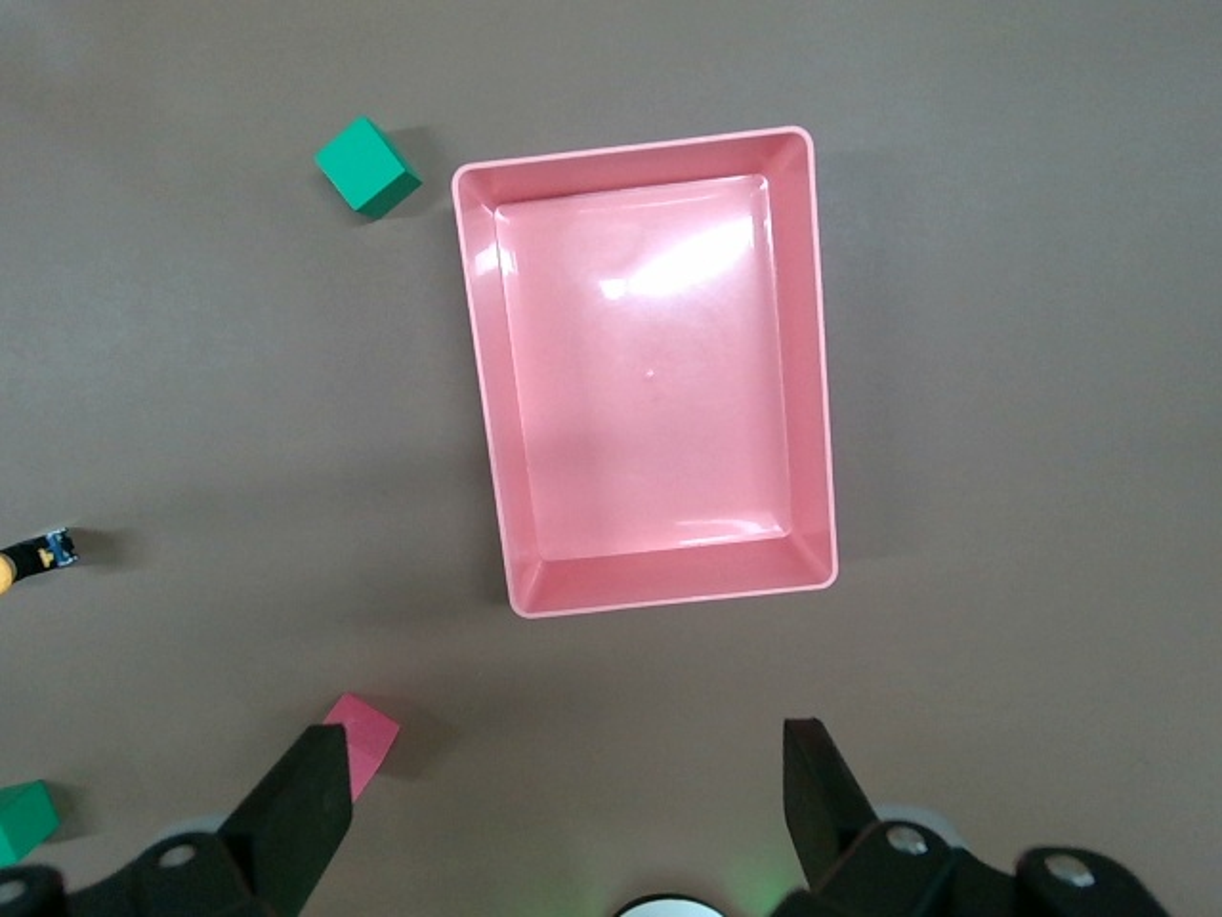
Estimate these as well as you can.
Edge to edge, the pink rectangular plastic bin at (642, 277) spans 24.2 centimetres.
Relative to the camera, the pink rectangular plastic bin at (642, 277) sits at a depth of 59.2 centimetres.
